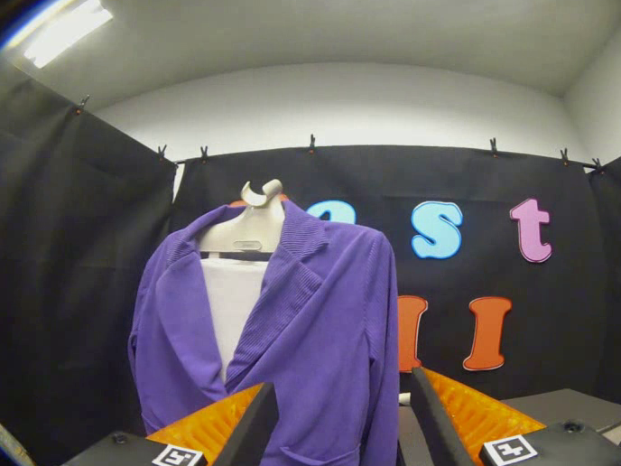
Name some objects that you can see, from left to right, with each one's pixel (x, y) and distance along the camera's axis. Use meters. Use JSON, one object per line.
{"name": "white clothes hanger", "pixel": [258, 228], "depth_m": 0.456}
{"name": "blue letter", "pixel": [337, 210], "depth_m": 1.162}
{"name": "orange letter", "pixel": [410, 308], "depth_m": 1.030}
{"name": "blue letter", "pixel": [437, 223], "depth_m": 1.088}
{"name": "orange letter", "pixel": [485, 354], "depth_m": 0.955}
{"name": "pink letter", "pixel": [529, 218], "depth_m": 1.033}
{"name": "black curtain", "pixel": [552, 339], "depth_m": 0.918}

